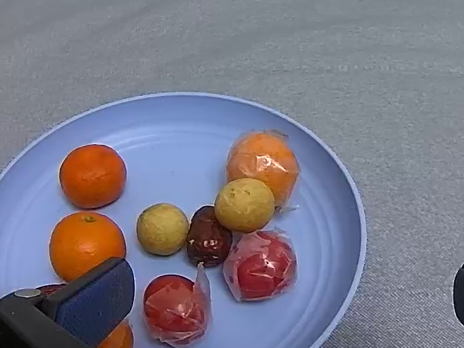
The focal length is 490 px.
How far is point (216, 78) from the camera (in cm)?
35.7
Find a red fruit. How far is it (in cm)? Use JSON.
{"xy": [259, 267], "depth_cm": 21.1}
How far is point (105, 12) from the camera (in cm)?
43.0
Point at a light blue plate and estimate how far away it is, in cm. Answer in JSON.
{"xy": [171, 139], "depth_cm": 29.5}
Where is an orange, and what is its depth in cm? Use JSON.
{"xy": [84, 241], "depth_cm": 20.7}
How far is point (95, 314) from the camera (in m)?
0.109
